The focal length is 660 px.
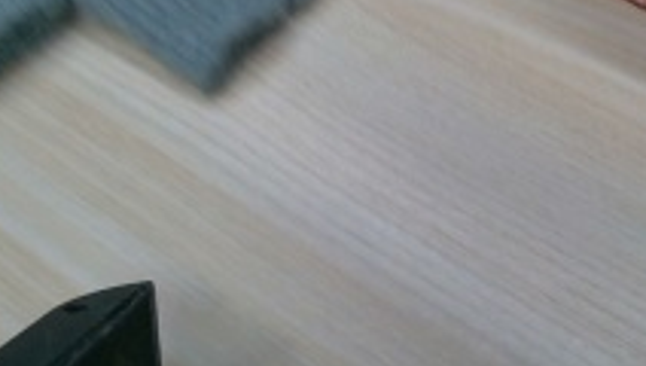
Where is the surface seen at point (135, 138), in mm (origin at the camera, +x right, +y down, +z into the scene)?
(-34, -8, 128)

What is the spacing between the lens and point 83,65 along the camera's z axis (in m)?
0.14

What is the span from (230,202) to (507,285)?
0.05 meters

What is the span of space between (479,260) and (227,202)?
4.5 cm

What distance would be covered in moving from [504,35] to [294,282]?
2.48 inches

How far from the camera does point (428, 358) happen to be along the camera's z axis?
0.10 meters

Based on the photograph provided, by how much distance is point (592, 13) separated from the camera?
0.13m

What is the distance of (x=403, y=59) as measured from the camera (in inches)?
5.07

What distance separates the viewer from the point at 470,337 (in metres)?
0.10

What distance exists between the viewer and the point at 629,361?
0.09 metres

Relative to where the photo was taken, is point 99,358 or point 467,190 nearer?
point 99,358

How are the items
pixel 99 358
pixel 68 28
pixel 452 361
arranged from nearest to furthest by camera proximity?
1. pixel 99 358
2. pixel 452 361
3. pixel 68 28

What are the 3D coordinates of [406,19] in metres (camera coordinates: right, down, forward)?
(0.017, -0.032, 0.134)

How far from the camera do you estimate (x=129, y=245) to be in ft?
0.38

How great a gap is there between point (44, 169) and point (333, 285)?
0.06 metres

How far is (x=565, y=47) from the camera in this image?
0.410ft

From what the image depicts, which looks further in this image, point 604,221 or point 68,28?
point 68,28

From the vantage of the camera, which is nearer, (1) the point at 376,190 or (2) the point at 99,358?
(2) the point at 99,358

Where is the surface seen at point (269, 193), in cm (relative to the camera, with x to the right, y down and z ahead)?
(-0.9, 0.2, 11.8)

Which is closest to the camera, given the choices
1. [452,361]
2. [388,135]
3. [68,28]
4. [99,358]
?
[99,358]

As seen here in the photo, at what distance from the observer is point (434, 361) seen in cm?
9.8

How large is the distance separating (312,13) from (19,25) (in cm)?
5.7
